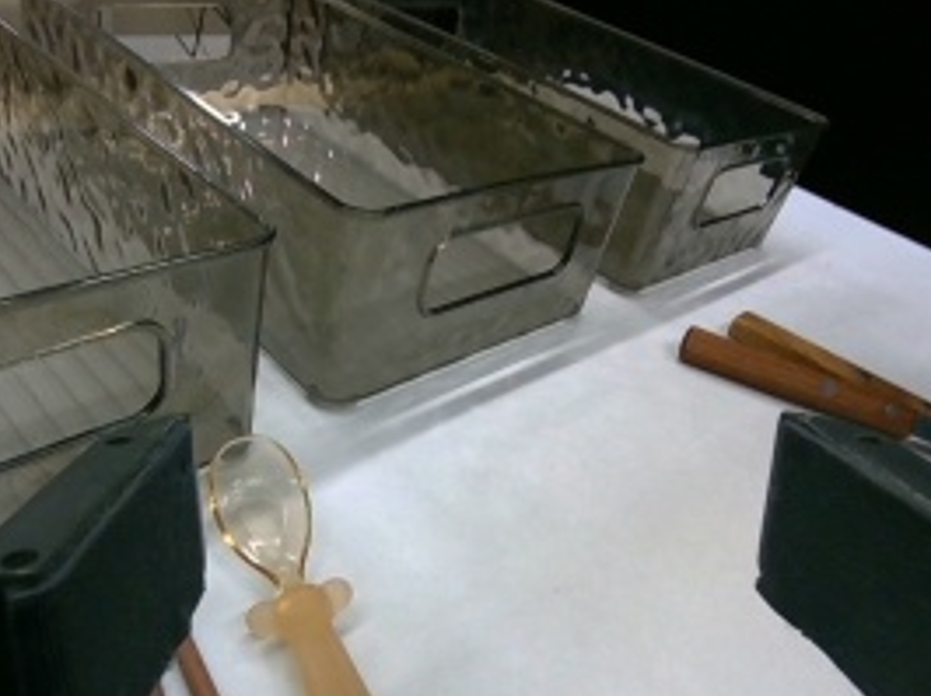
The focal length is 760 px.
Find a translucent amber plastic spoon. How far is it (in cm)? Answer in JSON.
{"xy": [257, 480], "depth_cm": 23.5}
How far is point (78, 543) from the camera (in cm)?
6.8
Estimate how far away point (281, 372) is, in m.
0.278
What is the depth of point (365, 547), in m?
0.223
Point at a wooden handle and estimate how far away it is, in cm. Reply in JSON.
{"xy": [740, 361], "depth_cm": 32.8}
